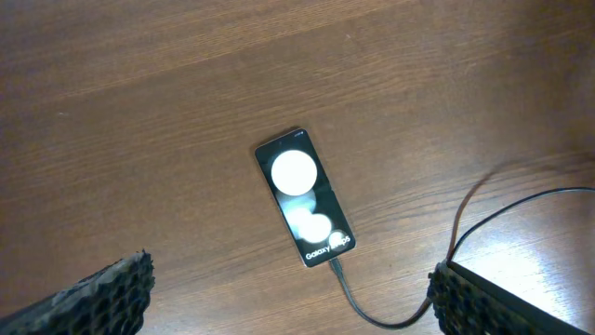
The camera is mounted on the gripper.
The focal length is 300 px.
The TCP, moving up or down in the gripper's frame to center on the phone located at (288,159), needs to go 8.4cm down.
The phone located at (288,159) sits 28.6cm from the gripper's fingertips.
